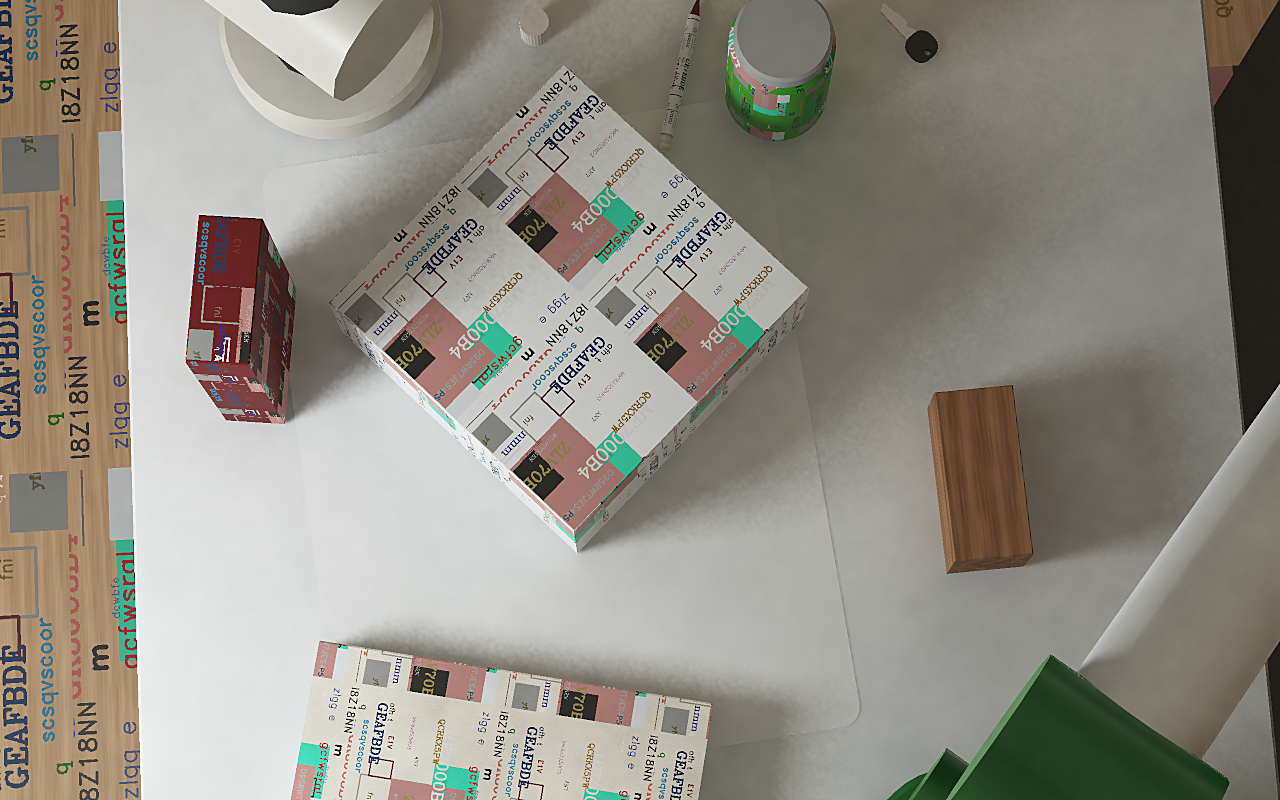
> What depth does the camera see the jar at pixel (779, 67) at?
1.91 m
> What's the camera depth reading for the cap at pixel (534, 27)?
2.03 m
> What's the distance to the box at pixel (570, 307) from the camera position?
1.93 m
> Tell me the distance between the camera and the block at pixel (979, 479).
1.94 m
> How far would I have to move to get from the cap at pixel (534, 27) to the box at pixel (570, 307) in a straight line?
0.21 m
> how far the block at pixel (979, 479) from the jar at pixel (779, 67)
0.28 m
> What is the depth value of the point at (1073, 661)?
1.97 m
> What's the distance to the point at (422, 327) from the camera position?
1.93 m
